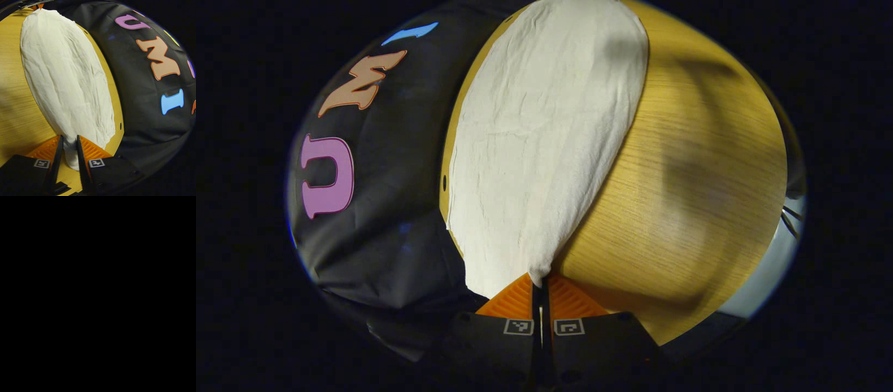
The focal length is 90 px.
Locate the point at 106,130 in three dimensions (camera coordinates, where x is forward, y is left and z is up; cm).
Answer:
(29.9, -3.9, -13.0)

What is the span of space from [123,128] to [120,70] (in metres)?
0.56

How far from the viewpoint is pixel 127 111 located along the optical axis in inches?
27.15

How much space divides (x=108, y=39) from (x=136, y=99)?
0.59 m

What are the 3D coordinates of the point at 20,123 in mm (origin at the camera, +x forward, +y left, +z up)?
(68, 89, -36)

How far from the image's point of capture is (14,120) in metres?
0.06

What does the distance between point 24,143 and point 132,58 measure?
0.73 meters

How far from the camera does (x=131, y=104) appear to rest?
66.2 cm

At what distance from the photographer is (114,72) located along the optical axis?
66.4 cm

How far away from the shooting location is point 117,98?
59.2 cm

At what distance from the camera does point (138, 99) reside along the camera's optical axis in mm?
623

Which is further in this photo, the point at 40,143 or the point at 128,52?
the point at 128,52

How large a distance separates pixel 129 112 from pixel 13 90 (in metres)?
0.73

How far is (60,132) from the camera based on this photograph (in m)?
0.12

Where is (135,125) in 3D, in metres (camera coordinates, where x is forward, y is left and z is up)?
(0.677, -0.346, -0.250)

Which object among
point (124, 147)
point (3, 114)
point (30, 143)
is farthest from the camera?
point (124, 147)

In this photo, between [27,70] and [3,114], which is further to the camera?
[27,70]

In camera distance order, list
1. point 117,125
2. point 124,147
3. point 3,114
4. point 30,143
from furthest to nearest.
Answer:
point 124,147, point 117,125, point 30,143, point 3,114

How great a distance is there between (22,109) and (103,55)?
74.6cm

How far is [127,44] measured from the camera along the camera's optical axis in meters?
0.53

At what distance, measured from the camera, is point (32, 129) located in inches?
3.22

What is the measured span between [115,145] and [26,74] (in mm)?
575
